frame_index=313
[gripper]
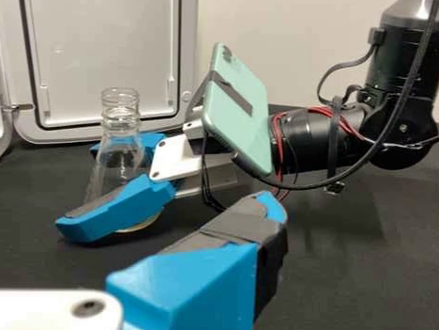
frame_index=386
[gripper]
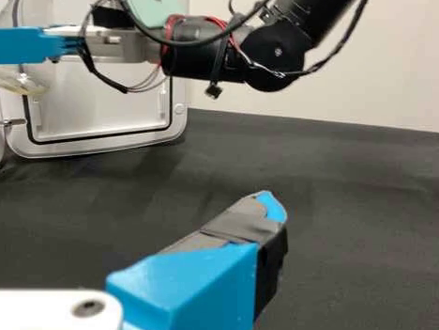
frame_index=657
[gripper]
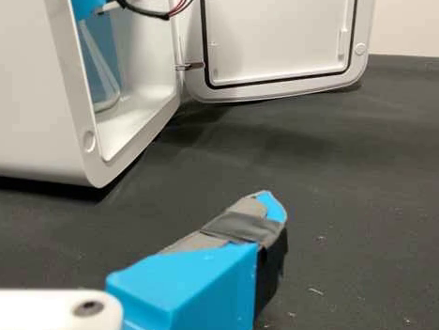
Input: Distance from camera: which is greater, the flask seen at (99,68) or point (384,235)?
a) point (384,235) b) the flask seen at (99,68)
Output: b) the flask seen at (99,68)
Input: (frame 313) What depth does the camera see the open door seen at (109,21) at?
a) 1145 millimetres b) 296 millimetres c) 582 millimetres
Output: c) 582 millimetres
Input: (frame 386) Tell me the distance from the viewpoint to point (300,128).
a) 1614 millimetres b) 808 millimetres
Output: b) 808 millimetres
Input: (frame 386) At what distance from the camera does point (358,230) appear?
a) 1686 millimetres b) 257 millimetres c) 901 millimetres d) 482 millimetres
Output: d) 482 millimetres
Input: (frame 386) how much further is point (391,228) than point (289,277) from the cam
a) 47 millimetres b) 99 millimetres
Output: b) 99 millimetres
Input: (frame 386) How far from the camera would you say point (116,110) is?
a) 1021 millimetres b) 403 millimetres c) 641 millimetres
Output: c) 641 millimetres
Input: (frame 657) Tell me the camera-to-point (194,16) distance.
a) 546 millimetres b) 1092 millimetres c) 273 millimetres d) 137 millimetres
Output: a) 546 millimetres
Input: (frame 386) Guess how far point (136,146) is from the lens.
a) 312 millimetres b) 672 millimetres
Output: b) 672 millimetres
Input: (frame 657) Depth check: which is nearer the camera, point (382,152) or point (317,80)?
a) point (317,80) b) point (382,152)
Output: b) point (382,152)
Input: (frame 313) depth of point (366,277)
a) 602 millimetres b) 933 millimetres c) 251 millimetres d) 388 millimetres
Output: d) 388 millimetres
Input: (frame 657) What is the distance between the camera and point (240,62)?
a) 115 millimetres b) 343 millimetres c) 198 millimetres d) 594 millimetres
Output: d) 594 millimetres
